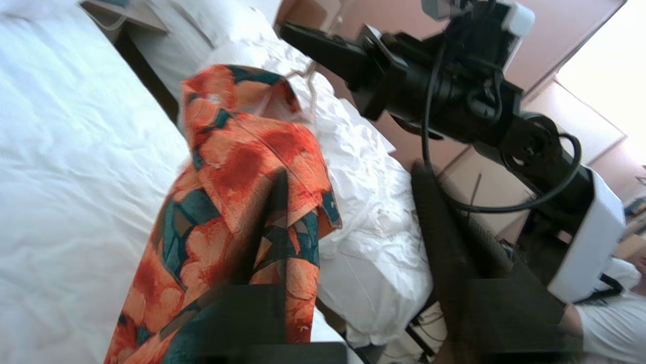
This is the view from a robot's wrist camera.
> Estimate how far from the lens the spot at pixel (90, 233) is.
~518 millimetres.
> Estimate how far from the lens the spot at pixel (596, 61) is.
~3378 millimetres.
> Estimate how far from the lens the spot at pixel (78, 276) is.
~461 millimetres.
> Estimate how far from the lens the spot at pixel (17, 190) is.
~509 millimetres.
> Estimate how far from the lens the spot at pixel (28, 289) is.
~415 millimetres.
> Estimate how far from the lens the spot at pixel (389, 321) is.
~1203 millimetres.
